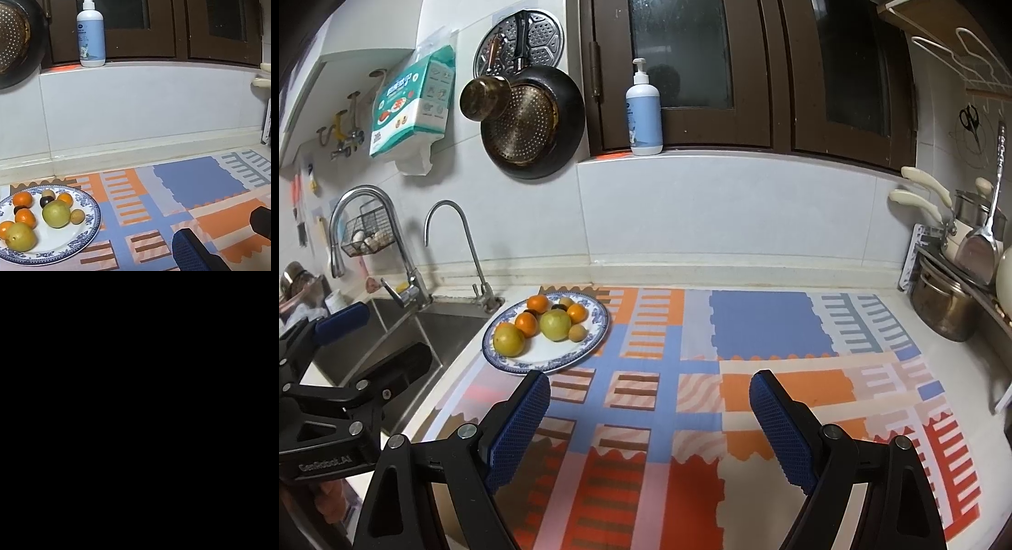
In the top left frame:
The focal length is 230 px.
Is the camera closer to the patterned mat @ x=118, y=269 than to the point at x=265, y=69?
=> Yes.
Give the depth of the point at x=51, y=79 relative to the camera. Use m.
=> About 0.467 m.
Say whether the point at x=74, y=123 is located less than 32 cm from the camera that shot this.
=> No.
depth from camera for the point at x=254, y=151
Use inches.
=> About 26.8 in.
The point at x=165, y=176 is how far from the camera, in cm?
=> About 54.2 cm.
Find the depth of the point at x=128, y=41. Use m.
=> About 0.571 m.
